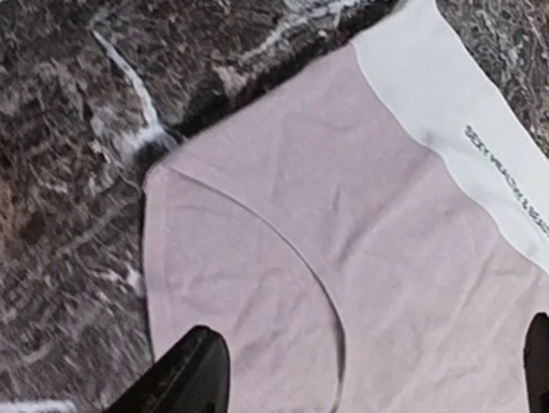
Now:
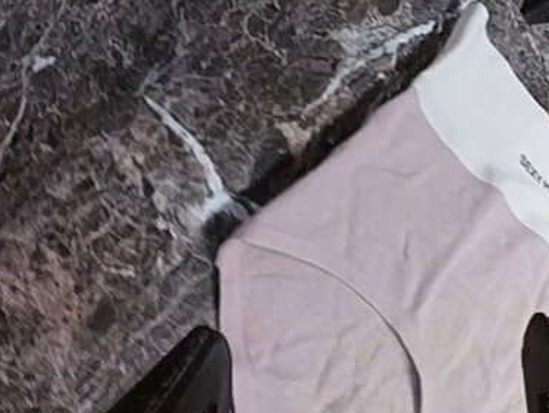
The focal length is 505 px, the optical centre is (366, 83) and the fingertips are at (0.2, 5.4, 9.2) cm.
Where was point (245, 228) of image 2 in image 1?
[172, 156]
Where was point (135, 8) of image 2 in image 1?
out of view
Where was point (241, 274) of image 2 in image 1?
[166, 202]
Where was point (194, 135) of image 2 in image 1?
[135, 70]
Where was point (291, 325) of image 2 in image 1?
[213, 260]
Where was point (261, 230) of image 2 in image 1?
[188, 160]
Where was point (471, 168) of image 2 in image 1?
[410, 131]
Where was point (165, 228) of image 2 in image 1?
[99, 151]
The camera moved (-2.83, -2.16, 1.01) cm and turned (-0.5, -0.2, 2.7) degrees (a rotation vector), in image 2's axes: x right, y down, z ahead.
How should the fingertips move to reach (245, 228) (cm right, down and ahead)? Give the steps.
In image 1: (172, 156)
Lens distortion: significant, but it mostly cancels in the depth
With the camera's turn undone = (172, 156) rotated by (0.5, 0.2, -2.7) degrees = (178, 160)
Parallax in y = 160 - 228 = -68 px
Pixels from centre = 160 - 83 = 77 px
Depth = (focal length × move down - pixels from centre × move ahead) / parallax = (505 × (-2.16) - 77 × 1.01) / (-68) = (-1090.8 - 77.77) / (-68) = -1168.57 / (-68) = 17.2 cm
Right of the camera ≈ -4.3 cm
Down from the camera ≈ 5.2 cm
Offset = (right, down, depth) - fingertips = (-4.3, 5.2, 17.2) - (0.2, 5.4, 9.2) = (-4.5, -0.2, 8.0) cm
Would closing now pinch that exact spot? no
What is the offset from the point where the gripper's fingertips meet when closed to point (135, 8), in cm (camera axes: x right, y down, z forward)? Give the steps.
In image 1: out of view, so can't triangulate
Estimated depth ≈ 17.1 cm
Right of the camera ≈ -8.5 cm
Down from the camera ≈ -2.8 cm
Offset = (right, down, depth) - fingertips = (-8.5, -2.8, 17.1) - (0.2, 5.4, 9.2) = (-8.7, -8.2, 7.9) cm
Would closing now pinch that exact spot? no
